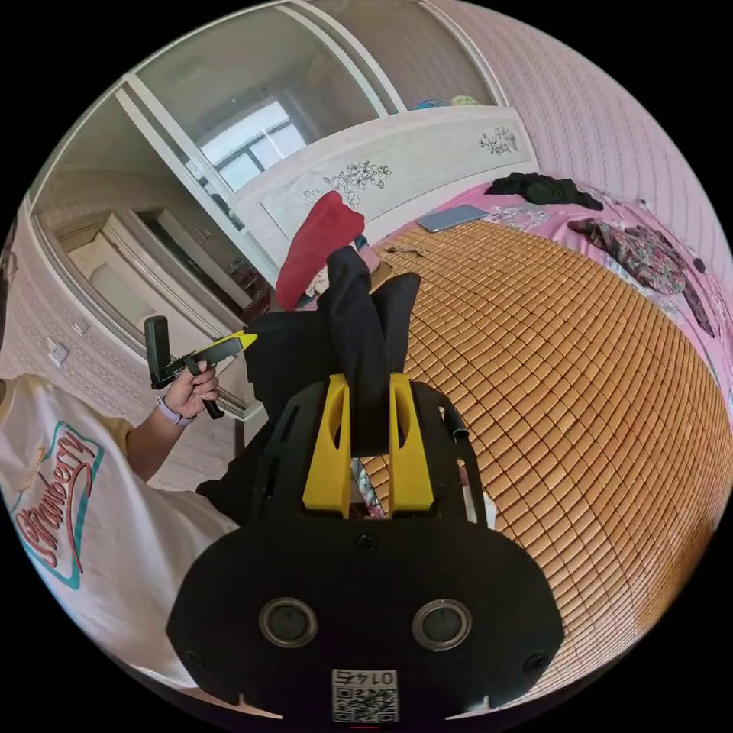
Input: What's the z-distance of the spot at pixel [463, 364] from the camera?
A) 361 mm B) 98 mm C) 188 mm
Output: A) 361 mm
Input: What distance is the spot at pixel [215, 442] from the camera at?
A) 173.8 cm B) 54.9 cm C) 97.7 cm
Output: C) 97.7 cm
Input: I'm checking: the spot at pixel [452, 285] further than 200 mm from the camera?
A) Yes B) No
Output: A) Yes
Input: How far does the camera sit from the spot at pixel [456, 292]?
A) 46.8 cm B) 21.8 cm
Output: A) 46.8 cm
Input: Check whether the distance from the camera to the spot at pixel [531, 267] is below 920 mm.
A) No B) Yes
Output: B) Yes
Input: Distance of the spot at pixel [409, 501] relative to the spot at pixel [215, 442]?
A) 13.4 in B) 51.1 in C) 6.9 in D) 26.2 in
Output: B) 51.1 in
